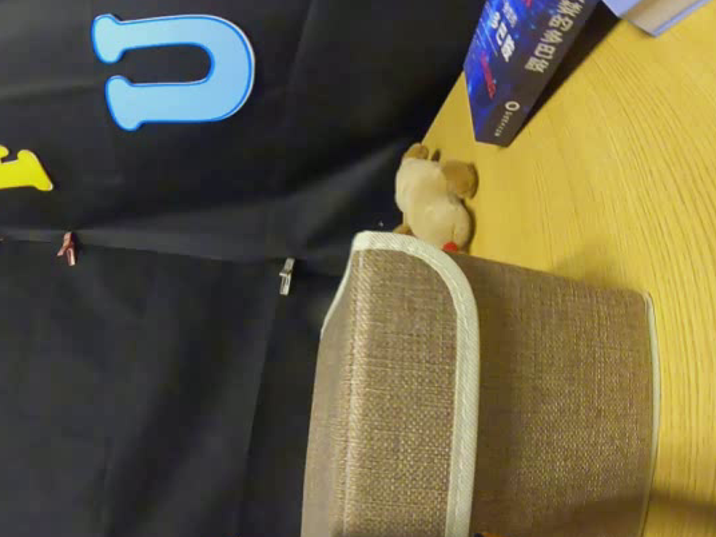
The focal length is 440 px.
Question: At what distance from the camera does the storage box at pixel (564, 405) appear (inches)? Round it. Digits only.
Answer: 7

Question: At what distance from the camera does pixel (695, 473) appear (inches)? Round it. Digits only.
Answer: 6

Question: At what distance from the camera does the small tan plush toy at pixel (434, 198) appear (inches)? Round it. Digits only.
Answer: 21

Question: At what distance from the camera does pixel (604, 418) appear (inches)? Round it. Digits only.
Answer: 7

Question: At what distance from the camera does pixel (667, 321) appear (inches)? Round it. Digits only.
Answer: 8

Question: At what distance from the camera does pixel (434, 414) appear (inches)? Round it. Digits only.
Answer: 6

